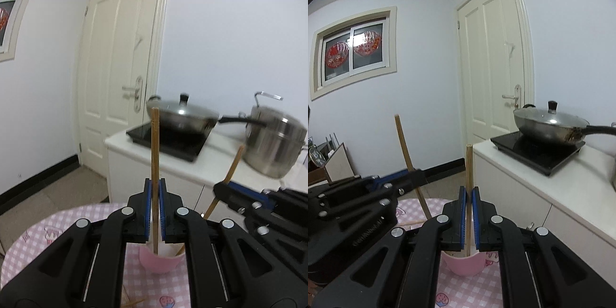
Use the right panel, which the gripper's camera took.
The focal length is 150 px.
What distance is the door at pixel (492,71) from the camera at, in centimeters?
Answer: Its depth is about 102.2 centimeters.
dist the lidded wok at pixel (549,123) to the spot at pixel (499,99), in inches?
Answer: Roughly 30.3 inches in a straight line.
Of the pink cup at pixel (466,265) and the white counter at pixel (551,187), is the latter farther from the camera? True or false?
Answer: True.
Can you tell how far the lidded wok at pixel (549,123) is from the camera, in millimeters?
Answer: Depth: 378 millimeters.
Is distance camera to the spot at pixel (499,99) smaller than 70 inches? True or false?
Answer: True.
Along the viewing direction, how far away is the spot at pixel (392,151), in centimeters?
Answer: Close to 149.1 centimeters.
